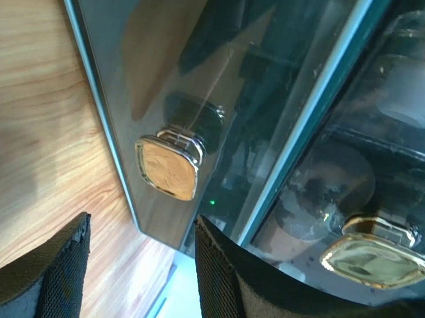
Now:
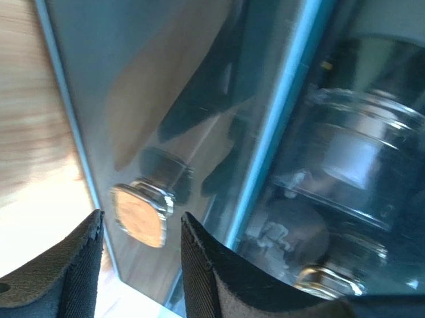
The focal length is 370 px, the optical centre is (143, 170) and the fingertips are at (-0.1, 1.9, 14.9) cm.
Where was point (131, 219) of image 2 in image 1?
[159, 172]
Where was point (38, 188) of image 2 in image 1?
[55, 146]
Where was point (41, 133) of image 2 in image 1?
[54, 84]
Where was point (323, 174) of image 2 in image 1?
[377, 113]
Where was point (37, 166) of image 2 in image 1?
[52, 122]
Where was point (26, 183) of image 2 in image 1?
[42, 142]
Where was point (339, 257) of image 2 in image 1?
[392, 204]
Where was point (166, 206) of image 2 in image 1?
[198, 156]
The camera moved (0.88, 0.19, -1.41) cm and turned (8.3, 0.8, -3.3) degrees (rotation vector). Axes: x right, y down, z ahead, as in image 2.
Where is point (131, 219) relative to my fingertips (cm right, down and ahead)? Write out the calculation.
In image 1: (159, 172)
Lens distortion: small
Without the rotation = (159, 172) rotated by (-8.3, -0.8, 3.3) degrees = (152, 227)
Disparity in x = 152 − 131 = 21 px
Pixels from centre = 152 − 143 = 9 px
Depth = (focal length × move right − pixels from centre × move ahead) / disparity = (370 × 0.88 − 9 × (-1.41)) / 21 = (325.6 − (-12.69)) / 21 = 338.29 / 21 = 16.1 cm
Right of the camera = (x − centre x) × depth / focal length = (131 − 143) × 16.1 / 370 = -0.5 cm
Down from the camera = (y − centre y) × depth / focal length = (219 − 170) × 16.1 / 370 = 2.1 cm
From the fingertips = (right, down, depth) − fingertips = (-0.5, 2.1, 16.1) − (-0.1, 1.9, 14.9) = (-0.4, 0.2, 1.2) cm
Would the fingertips close on that exact spot? maybe
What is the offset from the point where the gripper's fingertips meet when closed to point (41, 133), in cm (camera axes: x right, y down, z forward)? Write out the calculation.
In image 1: (54, 84)
Lens distortion: small
Without the rotation = (54, 84) rotated by (-8.3, -0.8, 3.3) degrees = (54, 134)
Disparity in x = 54 − 41 = 13 px
Pixels from centre = 54 − 143 = -89 px
Depth = (focal length × move right − pixels from centre × move ahead) / disparity = (370 × 0.88 − (-89) × (-1.41)) / 13 = (325.6 − 125.49) / 13 = 200.11 / 13 = 15.4 cm
Right of the camera = (x − centre x) × depth / focal length = (41 − 143) × 15.4 / 370 = -4.2 cm
Down from the camera = (y − centre y) × depth / focal length = (133 − 170) × 15.4 / 370 = -1.5 cm
From the fingertips = (right, down, depth) − fingertips = (-4.2, -1.5, 15.4) − (-0.1, 1.9, 14.9) = (-4.1, -3.4, 0.5) cm
Would the fingertips close on that exact spot? no
